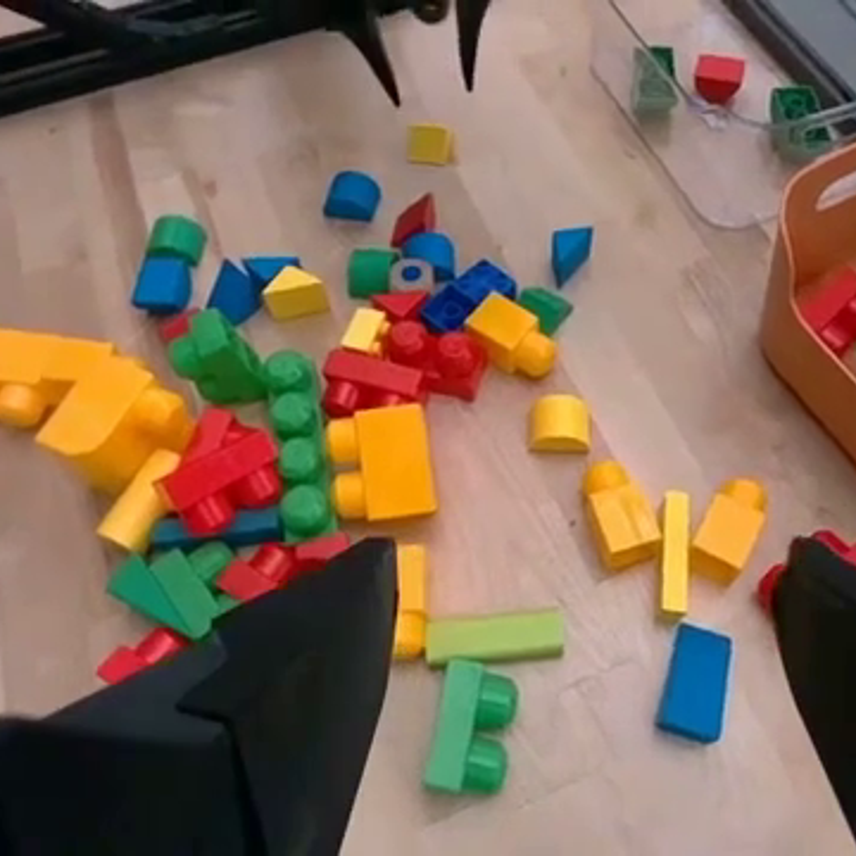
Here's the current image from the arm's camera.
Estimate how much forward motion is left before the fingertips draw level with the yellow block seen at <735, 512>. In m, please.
0.300
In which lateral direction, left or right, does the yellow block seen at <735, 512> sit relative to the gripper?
right
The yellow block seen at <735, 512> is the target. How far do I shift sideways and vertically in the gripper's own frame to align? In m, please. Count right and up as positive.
[0.112, -0.142]
